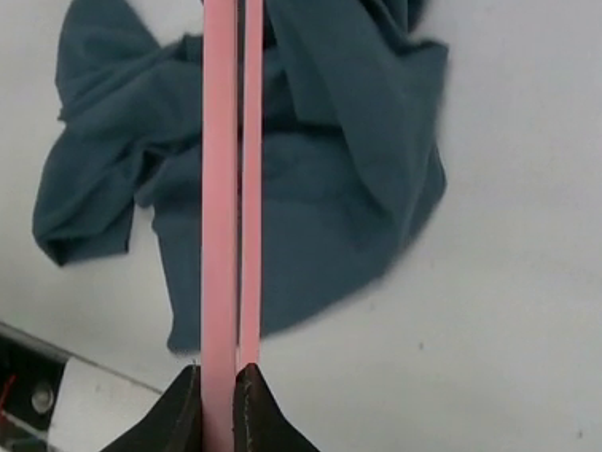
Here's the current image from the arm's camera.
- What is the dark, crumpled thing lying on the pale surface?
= It looks like a piece of soft dark teal fabric, possibly a t-shirt.
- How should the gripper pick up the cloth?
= Pinch a raised fold and lift gently.
- Taking the surface at 456,74 as the closer one, how much farther is the surface at 19,279, in m? Just the number.
= 0.193
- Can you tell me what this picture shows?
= A gripper with long pink strips and black parts is held above a rumpled dark teal cloth on a whitish surface, with a dark area at the lower left.
- Camera-to-surface at 481,233 range, in m? Just the number.
= 0.420
- Check which of the surface at 559,244 and the dark teal soft cotton t-shirt at 338,144 is farther from the camera.
= dark teal soft cotton t-shirt at 338,144
